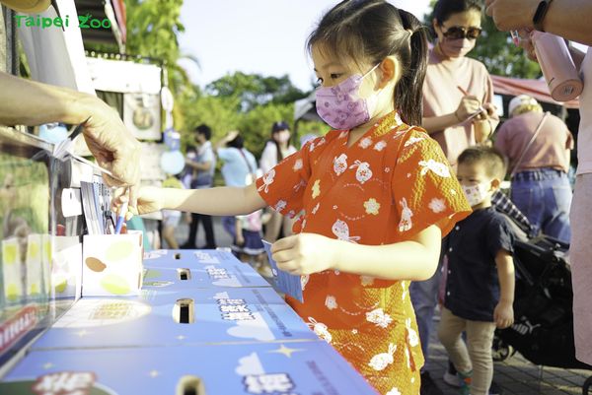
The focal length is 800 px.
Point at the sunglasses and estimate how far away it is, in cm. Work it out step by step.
Pixel: (462, 32)
Opposite edges: (442, 32), (481, 32)
Span in pixels = 481 − 442 = 39 px
Actual span ≈ 11.3 cm
Distance = focal length × actual span / span in pixels = 800 × 11.3 / 39 = 231.8 cm
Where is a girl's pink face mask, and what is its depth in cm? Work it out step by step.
Pixel: (345, 103)
Opposite edges: (319, 115), (375, 95)
Span in pixels = √((375 − 319)² + (115 − 95)²) = 59 px
Actual span ≈ 11.5 cm
Distance = focal length × actual span / span in pixels = 800 × 11.5 / 59 = 155.9 cm
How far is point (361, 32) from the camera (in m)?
1.508
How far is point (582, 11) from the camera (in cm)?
147.8
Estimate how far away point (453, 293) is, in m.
2.454
